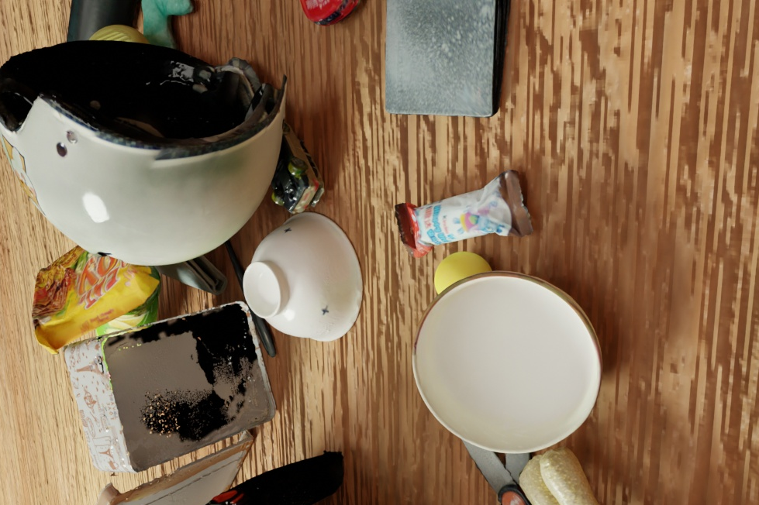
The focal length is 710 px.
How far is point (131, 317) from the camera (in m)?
0.760
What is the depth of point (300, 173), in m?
0.597
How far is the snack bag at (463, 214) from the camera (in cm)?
49.8
